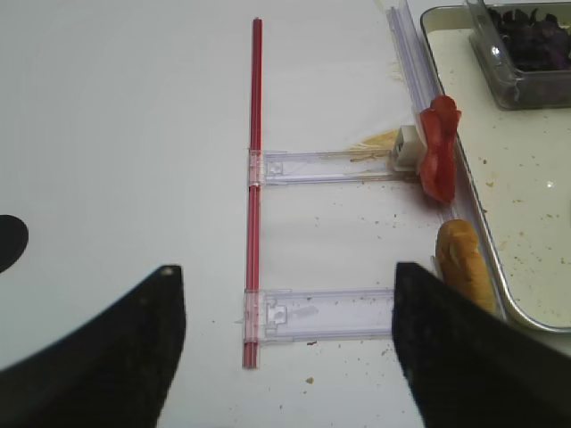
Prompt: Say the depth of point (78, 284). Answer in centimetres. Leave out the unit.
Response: 35.1

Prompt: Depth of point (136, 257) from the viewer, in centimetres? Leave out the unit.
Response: 36.2

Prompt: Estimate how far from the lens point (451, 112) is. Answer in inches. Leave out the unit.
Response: 13.8

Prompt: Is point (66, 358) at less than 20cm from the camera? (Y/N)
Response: Y.

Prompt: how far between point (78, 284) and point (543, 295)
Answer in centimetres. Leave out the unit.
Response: 36.0

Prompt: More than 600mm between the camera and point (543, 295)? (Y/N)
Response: N.

